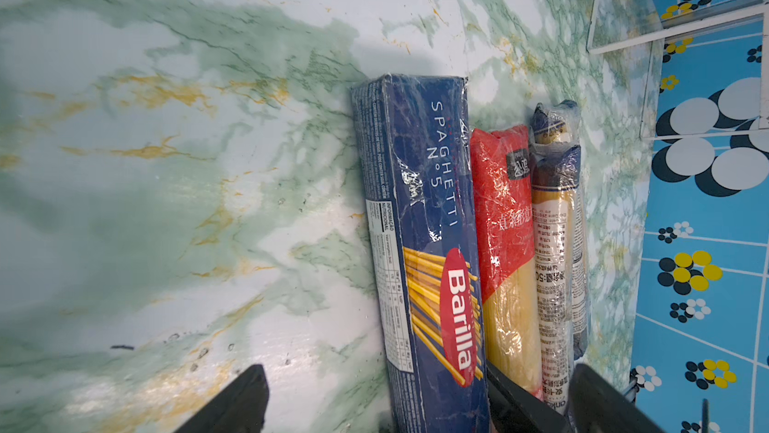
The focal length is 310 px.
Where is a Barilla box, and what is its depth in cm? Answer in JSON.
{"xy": [411, 112], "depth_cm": 16.3}
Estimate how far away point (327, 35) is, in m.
0.167
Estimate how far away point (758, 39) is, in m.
0.600
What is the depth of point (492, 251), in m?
0.235
